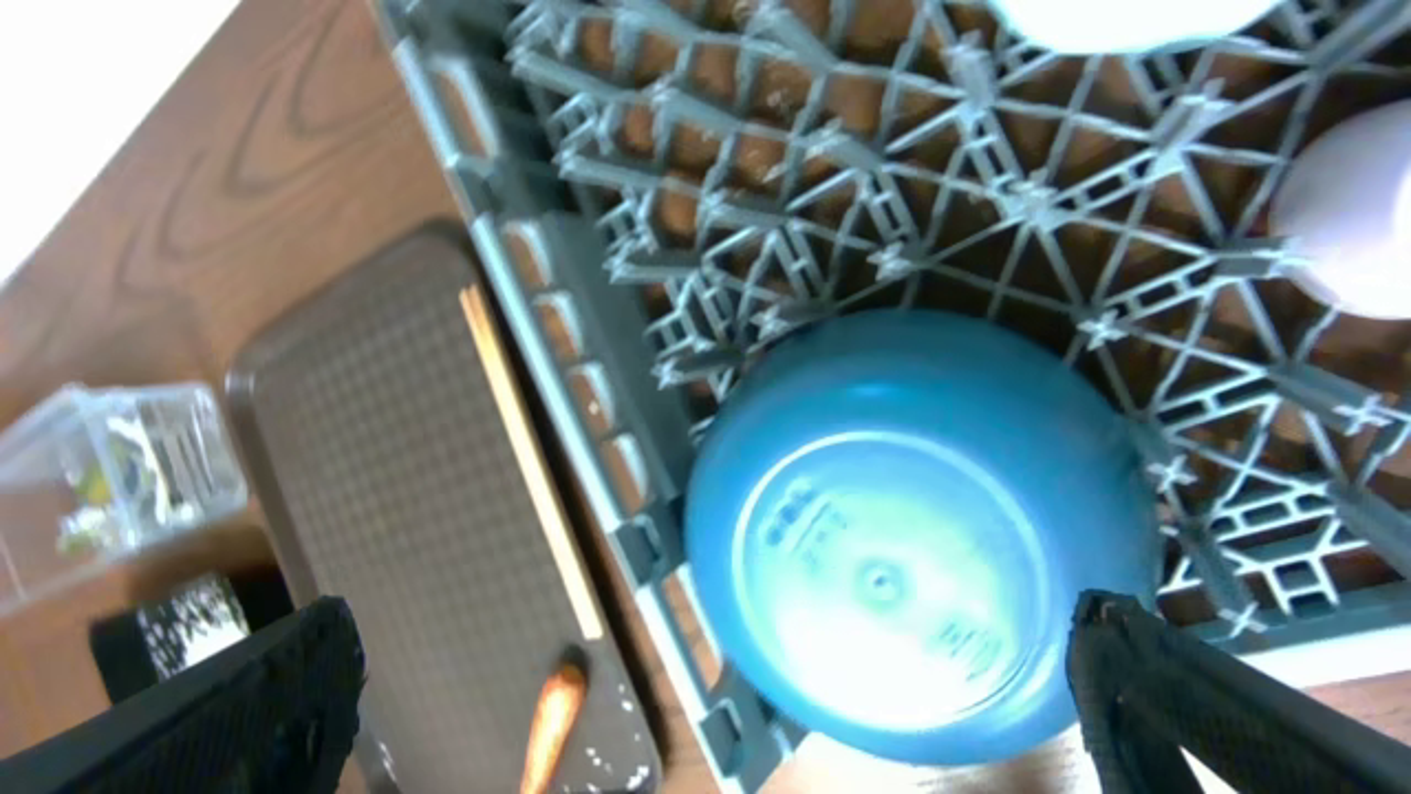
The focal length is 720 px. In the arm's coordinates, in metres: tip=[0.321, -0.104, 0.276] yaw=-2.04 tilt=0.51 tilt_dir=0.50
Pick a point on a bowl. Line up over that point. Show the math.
Bowl: pixel (918, 495)
Spot straight below the gripper: (912, 425)
Error right in the image ≈ 0.003 m
Error up in the image ≈ -0.026 m
Image right, in the arm's axes = (cos(yaw), sin(yaw)) = (cos(-2.04), sin(-2.04)) = (-0.452, -0.892)
Image up, in the arm's axes = (-sin(yaw), cos(yaw)) = (0.892, -0.452)
Move = error right · image right + error up · image up = 0.003 · (-0.452, -0.892) + (-0.026) · (0.892, -0.452) = (-0.025, 0.009) m
Target = tip + move = (0.321, -0.104) + (-0.025, 0.009) = (0.296, -0.095) m
Distance to move = √((-0.025)² + 0.009²) = 0.027 m
Lined up before the move (within 0.02 m)? 0.027 ≥ 0.02, so no
